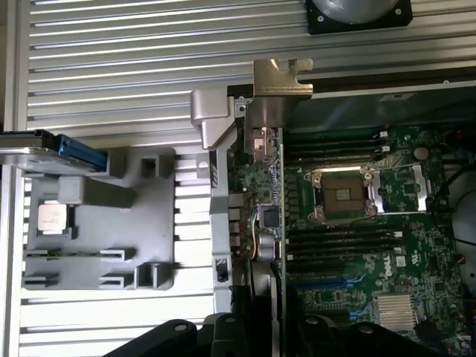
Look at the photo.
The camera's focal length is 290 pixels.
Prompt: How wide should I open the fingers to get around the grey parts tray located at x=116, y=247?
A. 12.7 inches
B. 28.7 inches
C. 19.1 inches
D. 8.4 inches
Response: D.

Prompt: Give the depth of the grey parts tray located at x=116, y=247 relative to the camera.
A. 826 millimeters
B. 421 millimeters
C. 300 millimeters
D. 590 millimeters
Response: B.

